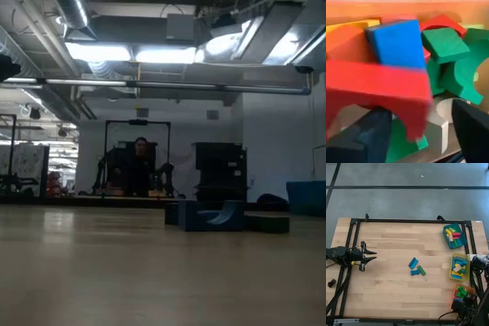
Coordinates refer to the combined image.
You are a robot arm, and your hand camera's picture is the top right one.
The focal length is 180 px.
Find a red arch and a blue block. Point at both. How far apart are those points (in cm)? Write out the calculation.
Red arch: at (370, 88), depth: about 8.3 cm
Blue block: at (396, 43), depth: about 10.3 cm
Offset across the image: about 2.7 cm
Depth offset = 10.3 - 8.3 = 2.0 cm
Total distance = sqrt(offset across the image^2 + depth offset^2) = sqrt(2.7^2 + 2.0^2) = 3.4 cm
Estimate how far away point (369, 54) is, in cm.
11.0
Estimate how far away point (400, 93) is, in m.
0.084
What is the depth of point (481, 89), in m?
0.193
